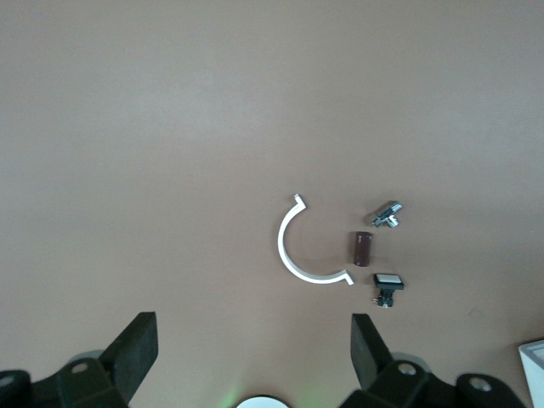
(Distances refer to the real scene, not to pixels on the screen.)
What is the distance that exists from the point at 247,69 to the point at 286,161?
0.178 m

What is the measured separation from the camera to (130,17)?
1.941 ft

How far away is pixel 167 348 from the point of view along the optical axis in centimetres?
70.5

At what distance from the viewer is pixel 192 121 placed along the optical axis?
616 millimetres

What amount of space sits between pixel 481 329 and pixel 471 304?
57 mm

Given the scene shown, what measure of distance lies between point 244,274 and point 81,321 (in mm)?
382

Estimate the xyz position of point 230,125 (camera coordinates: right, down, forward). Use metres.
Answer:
(-0.081, -0.153, 0.611)

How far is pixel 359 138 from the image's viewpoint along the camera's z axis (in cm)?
59.7

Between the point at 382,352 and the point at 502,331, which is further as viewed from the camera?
the point at 502,331

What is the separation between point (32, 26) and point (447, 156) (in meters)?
0.799

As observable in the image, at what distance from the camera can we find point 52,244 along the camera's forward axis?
0.683 meters

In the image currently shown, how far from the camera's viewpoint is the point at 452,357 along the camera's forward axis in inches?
25.86

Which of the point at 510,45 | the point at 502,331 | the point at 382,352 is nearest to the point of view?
the point at 382,352

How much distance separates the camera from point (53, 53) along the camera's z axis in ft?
2.012

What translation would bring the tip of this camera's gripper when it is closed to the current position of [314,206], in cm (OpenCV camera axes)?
(8.5, -6.5, 46.1)

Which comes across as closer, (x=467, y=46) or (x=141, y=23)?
(x=467, y=46)

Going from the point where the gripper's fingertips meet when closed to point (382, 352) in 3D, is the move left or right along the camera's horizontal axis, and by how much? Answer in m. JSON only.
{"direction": "right", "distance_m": 0.049}

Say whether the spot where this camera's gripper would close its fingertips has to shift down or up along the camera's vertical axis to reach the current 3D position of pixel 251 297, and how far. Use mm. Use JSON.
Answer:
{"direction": "down", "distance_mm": 119}

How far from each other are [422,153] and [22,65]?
2.517 ft

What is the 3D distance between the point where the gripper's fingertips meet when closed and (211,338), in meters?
0.584

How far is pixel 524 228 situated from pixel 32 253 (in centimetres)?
97.9

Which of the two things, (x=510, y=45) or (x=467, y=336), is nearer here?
(x=510, y=45)

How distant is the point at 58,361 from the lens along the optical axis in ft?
2.406

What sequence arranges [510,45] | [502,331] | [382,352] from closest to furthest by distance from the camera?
[382,352], [510,45], [502,331]

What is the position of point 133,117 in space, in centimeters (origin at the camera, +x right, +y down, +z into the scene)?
(-26.9, -17.1, 62.3)

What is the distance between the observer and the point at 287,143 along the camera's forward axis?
1.996 ft

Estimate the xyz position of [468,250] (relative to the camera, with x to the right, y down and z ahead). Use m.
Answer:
(0.365, 0.080, 0.616)
